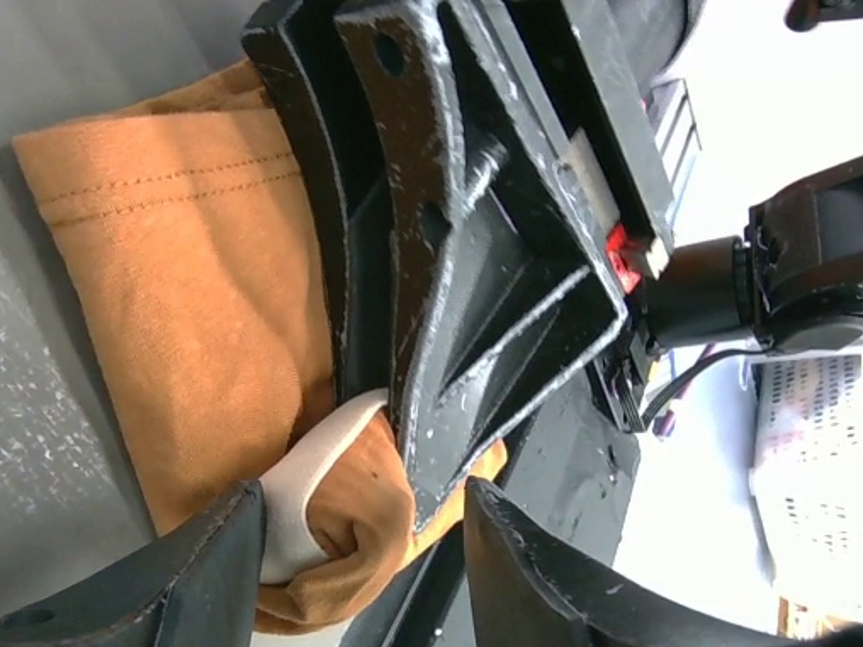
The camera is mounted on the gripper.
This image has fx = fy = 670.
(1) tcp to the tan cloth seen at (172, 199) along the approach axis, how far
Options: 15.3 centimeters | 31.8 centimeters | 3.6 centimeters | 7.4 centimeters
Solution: 3.6 centimeters
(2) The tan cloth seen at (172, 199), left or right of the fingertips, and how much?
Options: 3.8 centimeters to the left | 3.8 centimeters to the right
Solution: 3.8 centimeters to the left
